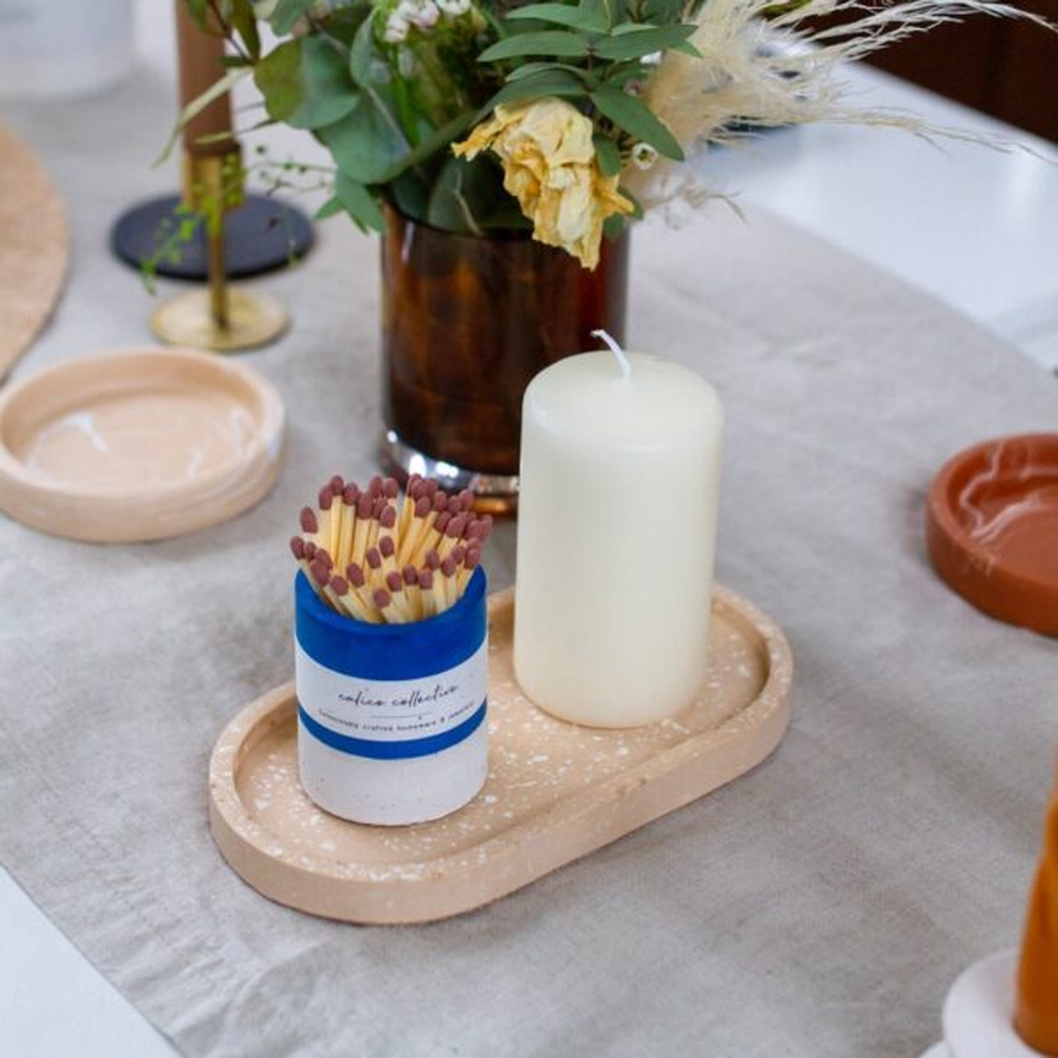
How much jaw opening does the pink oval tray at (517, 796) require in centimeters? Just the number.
9.9
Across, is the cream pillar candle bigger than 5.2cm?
yes
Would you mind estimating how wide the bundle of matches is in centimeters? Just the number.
6.4
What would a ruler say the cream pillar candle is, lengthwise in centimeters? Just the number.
13.7
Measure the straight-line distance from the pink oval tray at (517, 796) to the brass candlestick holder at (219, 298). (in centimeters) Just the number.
38.3
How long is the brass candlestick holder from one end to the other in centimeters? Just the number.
9.1
